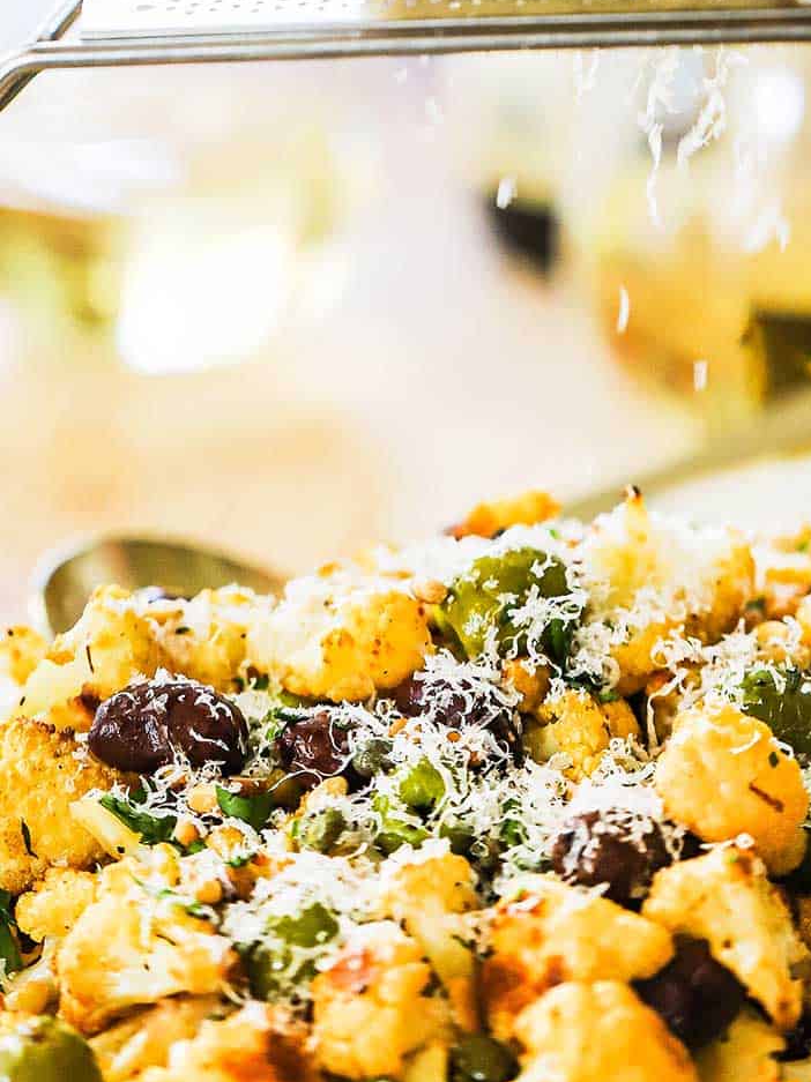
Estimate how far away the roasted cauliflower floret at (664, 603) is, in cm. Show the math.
Edges: (629, 497), (629, 693)
Physical span ≈ 3.2 cm
Span in pixels = 693 − 497 = 196 px
Focal length ≈ 4940 px
Depth = focal length × physical span / span in pixels = 4940 × 3.2 / 196 = 80.7 cm
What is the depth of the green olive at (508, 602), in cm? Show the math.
Edges: (442, 621), (576, 621)
Physical span ≈ 2.2 cm
Span in pixels = 576 − 442 = 134 px
Depth = focal length × physical span / span in pixels = 4940 × 2.2 / 134 = 81.1 cm
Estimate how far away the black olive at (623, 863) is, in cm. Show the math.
Edges: (565, 825), (670, 865)
Physical span ≈ 1.7 cm
Span in pixels = √((670 − 565)² + (865 − 825)²) = 112 px
Depth = focal length × physical span / span in pixels = 4940 × 1.7 / 112 = 75.0 cm
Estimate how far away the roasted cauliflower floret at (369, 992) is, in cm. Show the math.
Edges: (376, 924), (376, 1079)
Physical span ≈ 2.3 cm
Span in pixels = 1079 − 924 = 155 px
Depth = focal length × physical span / span in pixels = 4940 × 2.3 / 155 = 73.3 cm
